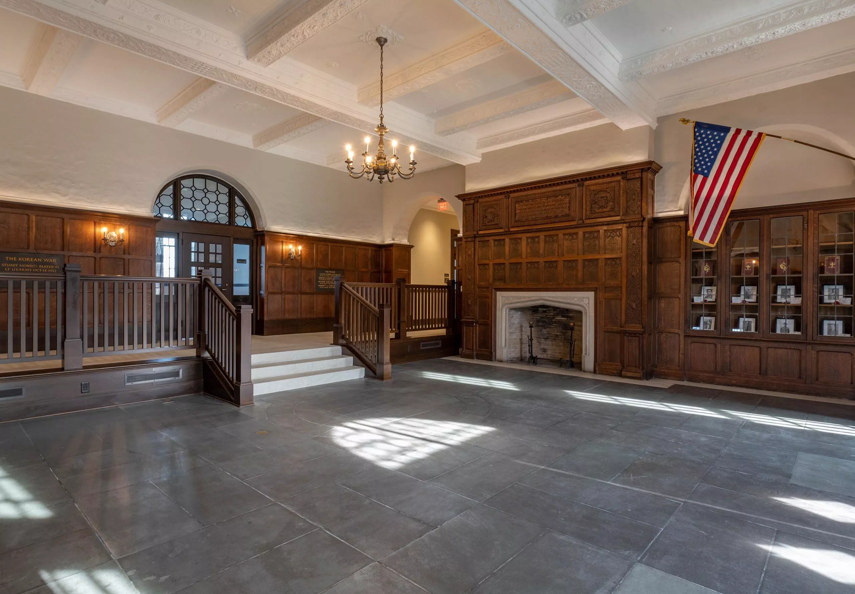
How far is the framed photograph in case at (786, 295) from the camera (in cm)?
647.3
